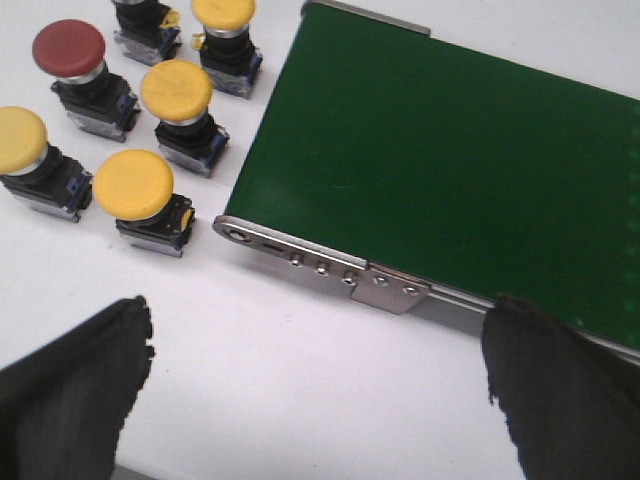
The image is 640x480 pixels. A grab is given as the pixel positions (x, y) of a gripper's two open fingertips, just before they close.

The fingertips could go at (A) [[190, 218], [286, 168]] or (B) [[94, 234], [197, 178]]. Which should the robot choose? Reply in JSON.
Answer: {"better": "B", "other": "finger_hits_object"}

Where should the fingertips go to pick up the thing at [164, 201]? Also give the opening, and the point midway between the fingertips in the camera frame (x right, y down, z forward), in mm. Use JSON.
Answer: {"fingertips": [[95, 233], [196, 178]], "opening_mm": 60, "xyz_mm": [-95, -7, 271]}

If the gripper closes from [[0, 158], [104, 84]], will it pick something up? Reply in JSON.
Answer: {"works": false, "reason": "finger_hits_object"}

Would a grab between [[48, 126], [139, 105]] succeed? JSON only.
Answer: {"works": false, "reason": "slips"}

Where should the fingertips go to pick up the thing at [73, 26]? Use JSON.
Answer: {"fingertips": [[36, 100], [134, 60]]}

